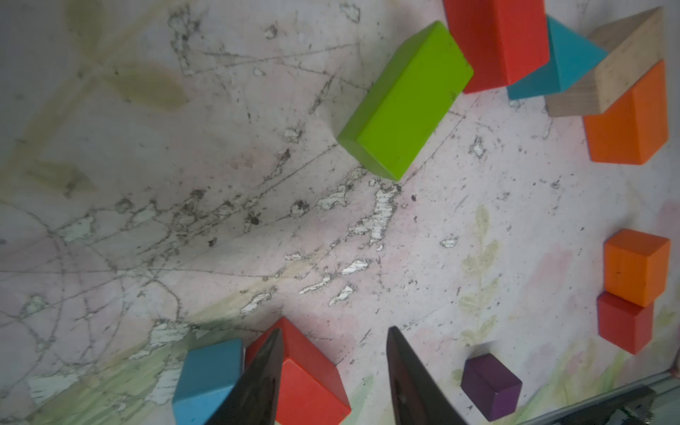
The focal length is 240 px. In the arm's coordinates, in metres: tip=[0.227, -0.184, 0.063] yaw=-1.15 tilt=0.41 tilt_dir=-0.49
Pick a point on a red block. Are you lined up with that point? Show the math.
Red block: pixel (312, 397)
Going straight down, the gripper lands at: (307, 278)
Offset right in the picture ≈ -0.005 m, ignoring height (the point only appears right of the landing spot because of the viewpoint)
Offset up in the picture ≈ -0.049 m
Picture right, in the arm's axes = (cos(yaw), sin(yaw)) = (cos(-1.15), sin(-1.15)) = (0.408, -0.913)
Picture up, in the arm's axes = (-sin(yaw), cos(yaw)) = (0.913, 0.408)
Move = offset right × picture right + offset up × picture up = -0.005 × (0.408, -0.913) + (-0.049) × (0.913, 0.408) = (-0.047, -0.015) m
Target = tip + move = (0.227, -0.184) + (-0.047, -0.015) = (0.180, -0.199) m
Distance to move = √((-0.047)² + (-0.015)²) = 0.049 m
Lined up (within 0.02 m)? 0.049 ≥ 0.02, so no
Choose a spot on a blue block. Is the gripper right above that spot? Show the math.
Blue block: pixel (213, 365)
Going straight down, the gripper lands at: (307, 278)
Offset right in the picture ≈ -0.052 m
Offset up in the picture ≈ -0.029 m
Picture right, in the arm's axes = (cos(yaw), sin(yaw)) = (cos(-1.15), sin(-1.15)) = (0.408, -0.913)
Picture up, in the arm's axes = (-sin(yaw), cos(yaw)) = (0.913, 0.408)
Move = offset right × picture right + offset up × picture up = -0.052 × (0.408, -0.913) + (-0.029) × (0.913, 0.408) = (-0.048, 0.036) m
Target = tip + move = (0.227, -0.184) + (-0.048, 0.036) = (0.179, -0.148) m
Distance to move = √((-0.048)² + 0.036²) = 0.060 m
Lined up (within 0.02 m)? 0.060 ≥ 0.02, so no
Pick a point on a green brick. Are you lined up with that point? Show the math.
Green brick: pixel (426, 75)
Going straight down, the gripper lands at: (307, 278)
Offset right in the picture ≈ 0.048 m
Offset up in the picture ≈ 0.100 m
Picture right, in the arm's axes = (cos(yaw), sin(yaw)) = (cos(-1.15), sin(-1.15)) = (0.408, -0.913)
Picture up, in the arm's axes = (-sin(yaw), cos(yaw)) = (0.913, 0.408)
Move = offset right × picture right + offset up × picture up = 0.048 × (0.408, -0.913) + 0.100 × (0.913, 0.408) = (0.111, -0.003) m
Target = tip + move = (0.227, -0.184) + (0.111, -0.003) = (0.338, -0.187) m
Distance to move = √(0.111² + (-0.003)²) = 0.111 m
Lined up (within 0.02 m)? 0.111 ≥ 0.02, so no
